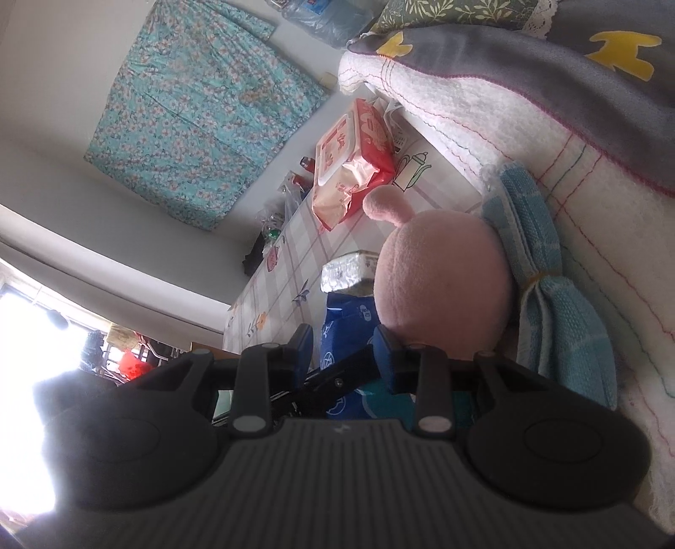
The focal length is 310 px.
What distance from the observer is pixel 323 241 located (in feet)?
1.537

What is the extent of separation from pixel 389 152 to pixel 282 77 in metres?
1.444

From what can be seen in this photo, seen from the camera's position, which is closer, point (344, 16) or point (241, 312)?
point (241, 312)

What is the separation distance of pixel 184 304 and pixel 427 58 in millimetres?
1851

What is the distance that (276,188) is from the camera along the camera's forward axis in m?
1.941

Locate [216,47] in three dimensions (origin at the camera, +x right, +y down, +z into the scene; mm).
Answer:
(-671, -1121, 1296)

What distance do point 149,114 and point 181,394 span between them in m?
1.980

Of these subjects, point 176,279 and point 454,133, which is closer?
point 454,133

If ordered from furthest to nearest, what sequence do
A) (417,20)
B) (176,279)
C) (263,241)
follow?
(263,241), (176,279), (417,20)

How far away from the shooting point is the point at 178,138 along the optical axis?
1.594 metres

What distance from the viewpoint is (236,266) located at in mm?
2054

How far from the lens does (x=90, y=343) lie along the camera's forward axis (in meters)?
2.012

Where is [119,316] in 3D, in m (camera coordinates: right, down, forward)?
(-1.326, 0.338, 1.507)

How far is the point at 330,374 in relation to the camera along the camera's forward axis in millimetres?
135

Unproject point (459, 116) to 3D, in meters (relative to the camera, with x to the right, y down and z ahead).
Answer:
(0.089, -0.109, 0.212)

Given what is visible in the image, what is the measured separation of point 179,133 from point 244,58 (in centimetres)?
58.0

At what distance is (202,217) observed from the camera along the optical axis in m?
1.982

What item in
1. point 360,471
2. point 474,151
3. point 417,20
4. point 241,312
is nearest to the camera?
point 360,471

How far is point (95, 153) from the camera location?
59.61 inches

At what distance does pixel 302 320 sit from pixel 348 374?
1.003 ft

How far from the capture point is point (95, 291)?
145.0 cm

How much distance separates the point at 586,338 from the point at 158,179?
7.073ft

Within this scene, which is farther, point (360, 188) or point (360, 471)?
point (360, 188)
